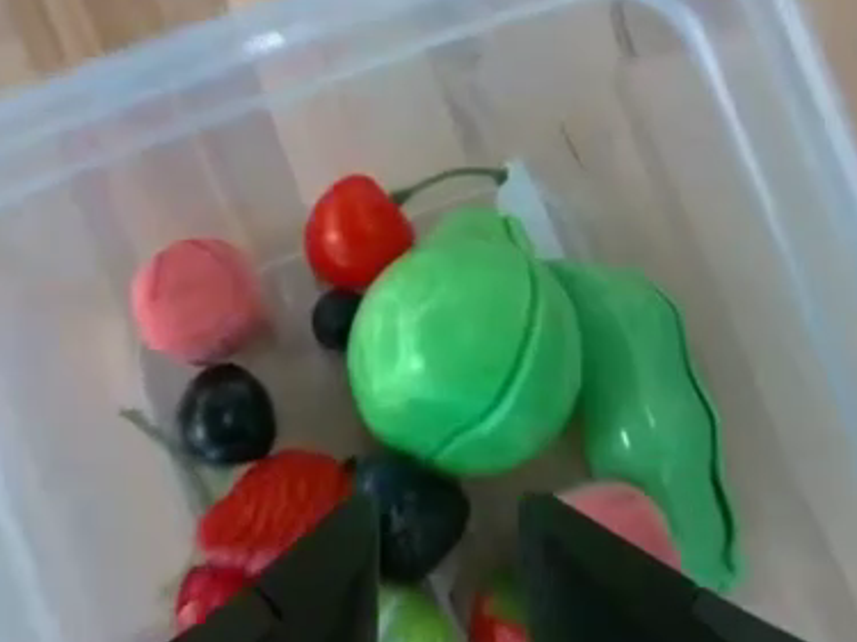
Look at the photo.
1. Would the NumPy slice img[:, :img.shape[1] // 2] include the long green pod? Format: JSON
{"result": "no"}
2. To drag the dark berry at (412, 515) away from the long green pod, should I pull it rightward in the picture? Format: JSON
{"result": "no"}
3. In a sideways sweep starting at the far right edge of the camera view, does the gripper line up with the pink berry at (195, 295) before or after its current spot? Format: JSON
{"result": "after"}
4. To slide the dark berry at (412, 515) toward the pink berry at (195, 295), which way should I push it, left or right, from the camera's view? Format: JSON
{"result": "left"}
